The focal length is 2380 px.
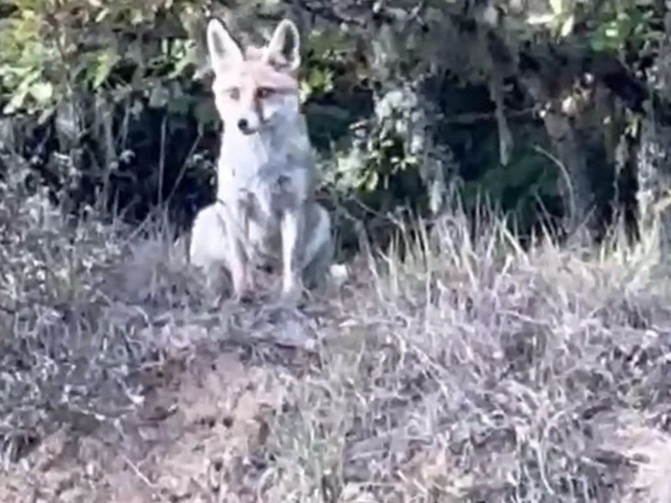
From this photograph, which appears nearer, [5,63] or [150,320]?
[150,320]

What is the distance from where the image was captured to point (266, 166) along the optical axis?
9.15 metres

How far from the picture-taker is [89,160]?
11.3 metres

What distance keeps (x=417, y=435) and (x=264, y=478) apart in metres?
0.54

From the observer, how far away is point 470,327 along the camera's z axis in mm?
8472

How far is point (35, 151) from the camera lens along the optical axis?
433 inches

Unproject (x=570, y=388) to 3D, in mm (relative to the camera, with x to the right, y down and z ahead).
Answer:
(811, 473, 8186)

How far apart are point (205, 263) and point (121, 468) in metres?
1.32

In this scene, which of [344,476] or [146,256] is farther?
[146,256]

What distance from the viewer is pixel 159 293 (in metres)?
9.20

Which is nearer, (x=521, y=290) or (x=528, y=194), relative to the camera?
(x=521, y=290)

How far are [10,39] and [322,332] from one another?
2.64 metres

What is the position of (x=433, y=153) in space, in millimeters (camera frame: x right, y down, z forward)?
(441, -445, 10761)

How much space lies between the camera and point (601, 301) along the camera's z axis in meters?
8.67

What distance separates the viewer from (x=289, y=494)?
26.1 ft

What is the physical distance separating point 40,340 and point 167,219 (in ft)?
6.57

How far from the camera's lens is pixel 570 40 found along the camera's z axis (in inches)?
392

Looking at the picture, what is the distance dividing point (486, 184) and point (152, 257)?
203 centimetres

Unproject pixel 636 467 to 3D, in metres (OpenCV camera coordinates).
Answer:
(1.00, 0.72, 7.93)

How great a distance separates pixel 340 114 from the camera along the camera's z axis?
11.2m

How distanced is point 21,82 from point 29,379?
268cm
